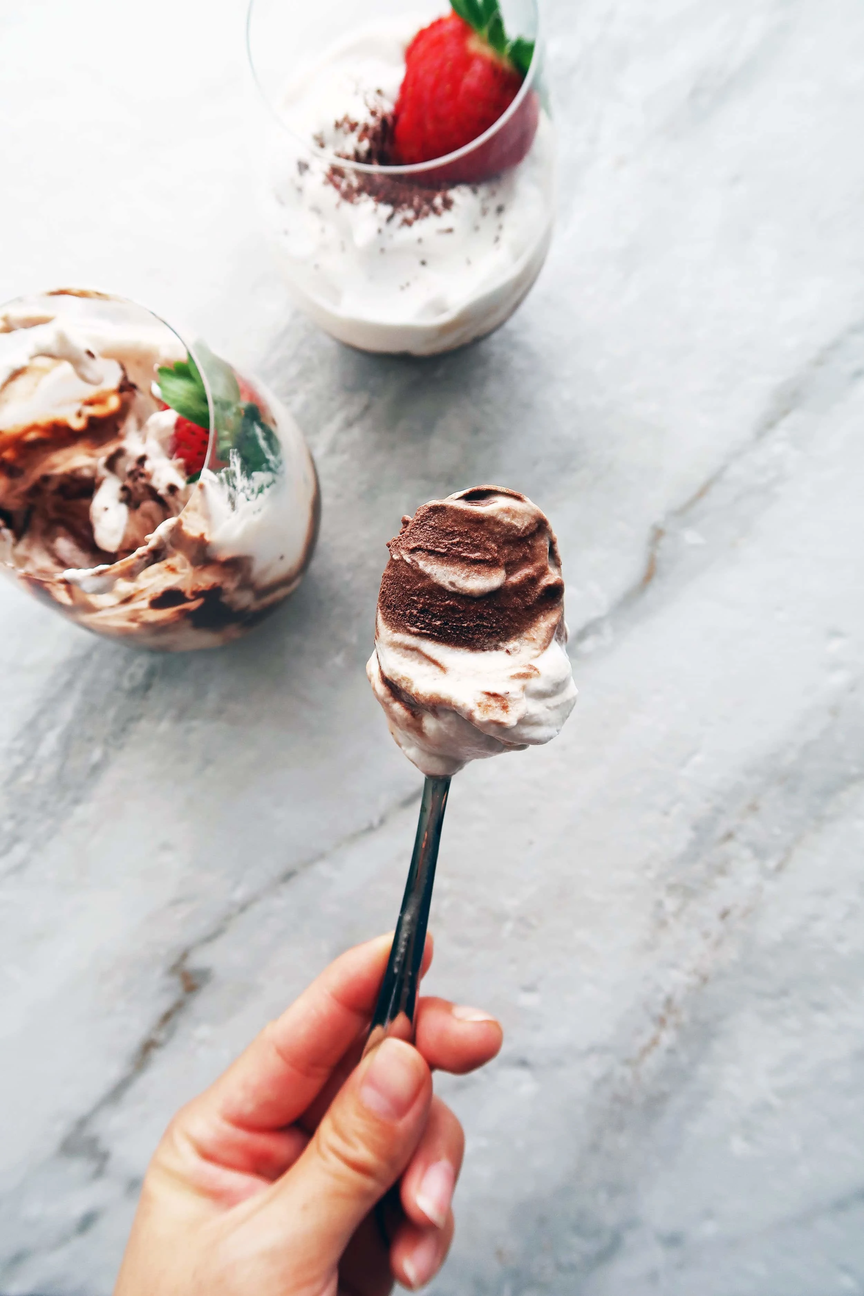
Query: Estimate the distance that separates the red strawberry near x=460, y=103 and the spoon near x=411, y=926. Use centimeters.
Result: 17.8cm.
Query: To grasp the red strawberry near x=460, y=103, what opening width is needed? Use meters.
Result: 0.036m.
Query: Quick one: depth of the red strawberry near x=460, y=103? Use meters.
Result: 0.266m.
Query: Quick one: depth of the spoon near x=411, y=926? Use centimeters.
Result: 26.3cm.
